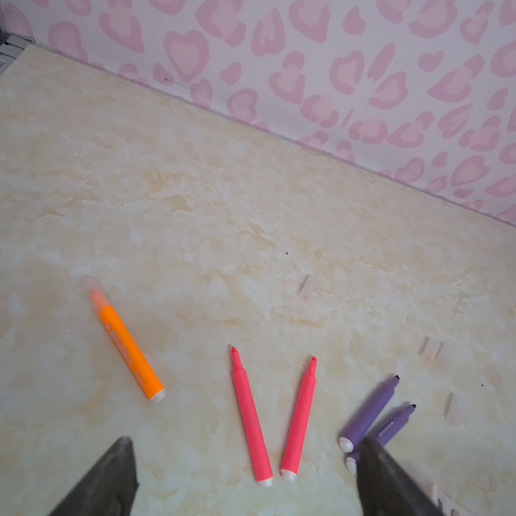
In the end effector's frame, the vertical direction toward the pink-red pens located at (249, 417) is down.
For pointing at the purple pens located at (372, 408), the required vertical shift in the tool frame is down.
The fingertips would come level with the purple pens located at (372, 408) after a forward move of 19cm.
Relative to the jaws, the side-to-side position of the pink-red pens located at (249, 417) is 1cm to the right.
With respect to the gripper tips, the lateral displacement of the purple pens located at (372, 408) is 15cm to the right.
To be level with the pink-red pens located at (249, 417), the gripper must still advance 15cm.
